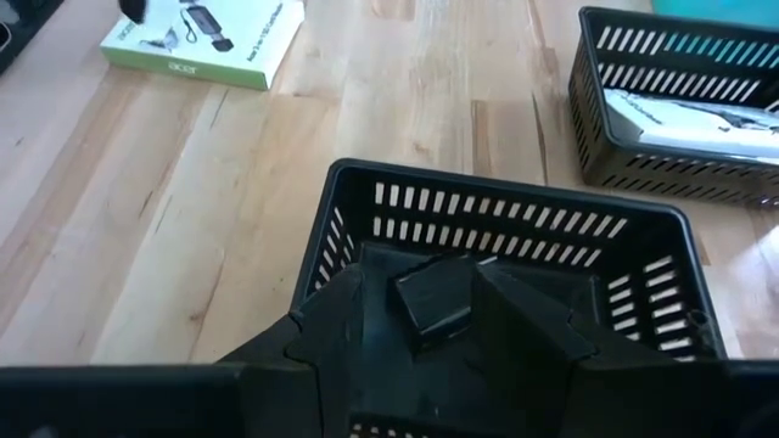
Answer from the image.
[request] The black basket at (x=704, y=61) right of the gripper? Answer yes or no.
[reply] Yes.
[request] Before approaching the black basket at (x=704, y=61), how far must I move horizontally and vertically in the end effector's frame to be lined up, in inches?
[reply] Right: 7.7 inches and up: 2.4 inches.
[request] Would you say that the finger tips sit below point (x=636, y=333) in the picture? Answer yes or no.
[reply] No.
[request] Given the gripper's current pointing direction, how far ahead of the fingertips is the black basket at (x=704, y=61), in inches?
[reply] 7.3 inches.
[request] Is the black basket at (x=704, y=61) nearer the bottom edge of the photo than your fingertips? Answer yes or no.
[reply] No.
